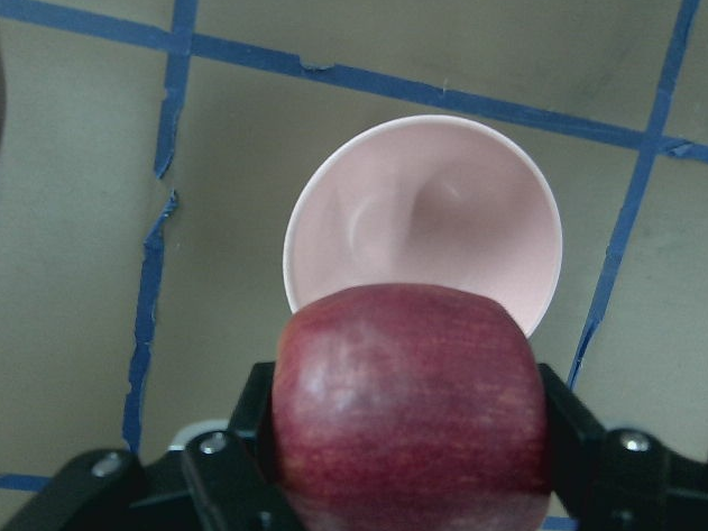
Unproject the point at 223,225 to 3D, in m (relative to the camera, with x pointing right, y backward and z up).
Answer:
(-0.065, -0.262, 0.020)

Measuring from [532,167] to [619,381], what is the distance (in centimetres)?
16.6

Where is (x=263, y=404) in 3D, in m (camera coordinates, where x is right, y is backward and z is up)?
(-0.022, -0.129, -0.034)

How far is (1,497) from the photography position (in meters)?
0.28

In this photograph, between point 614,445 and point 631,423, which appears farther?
point 631,423

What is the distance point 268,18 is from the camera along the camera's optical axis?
0.790 ft

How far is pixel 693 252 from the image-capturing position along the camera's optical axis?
0.29m

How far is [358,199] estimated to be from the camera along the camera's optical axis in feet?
0.86

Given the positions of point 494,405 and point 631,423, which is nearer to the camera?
point 494,405

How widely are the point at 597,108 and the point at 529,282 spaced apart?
103mm

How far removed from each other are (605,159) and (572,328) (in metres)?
0.10

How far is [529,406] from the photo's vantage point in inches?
4.90

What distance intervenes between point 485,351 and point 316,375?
0.04 m

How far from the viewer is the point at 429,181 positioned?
0.27 meters

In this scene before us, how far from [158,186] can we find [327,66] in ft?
0.32

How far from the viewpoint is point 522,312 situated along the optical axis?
24.2cm

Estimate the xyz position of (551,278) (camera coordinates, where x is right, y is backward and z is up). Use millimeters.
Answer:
(87, -230, -6)

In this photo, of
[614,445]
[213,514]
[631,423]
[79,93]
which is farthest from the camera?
[631,423]

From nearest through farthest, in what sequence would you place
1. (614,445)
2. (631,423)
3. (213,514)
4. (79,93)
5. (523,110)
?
(213,514) < (614,445) < (79,93) < (523,110) < (631,423)

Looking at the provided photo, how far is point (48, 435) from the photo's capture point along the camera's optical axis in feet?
0.91

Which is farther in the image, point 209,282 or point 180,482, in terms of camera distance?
point 209,282

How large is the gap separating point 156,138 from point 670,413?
1.093 feet

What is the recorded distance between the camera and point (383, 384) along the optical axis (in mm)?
122
